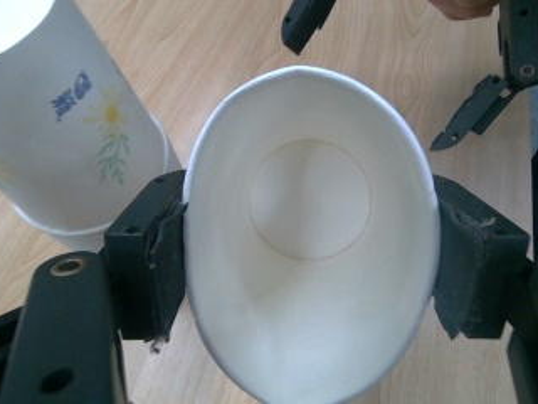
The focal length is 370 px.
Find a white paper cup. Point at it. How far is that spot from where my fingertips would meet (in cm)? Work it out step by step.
Where the fingertips would meet: pixel (310, 223), depth ≈ 11.2 cm
White paper cup: pixel (313, 243), depth ≈ 13.0 cm
Ahead = object depth - fingertip depth = 13.0 - 11.2 = 1.8 cm
Right of the fingertips ≈ 0.3 cm
Down from the fingertips ≈ 0.8 cm
Distance = √(ahead² + right² + down²) = √(1.8² + 0.3² + 0.8²) = 2.0 cm
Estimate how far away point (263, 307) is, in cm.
10.7
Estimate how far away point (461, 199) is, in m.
0.087
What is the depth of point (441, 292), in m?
0.089
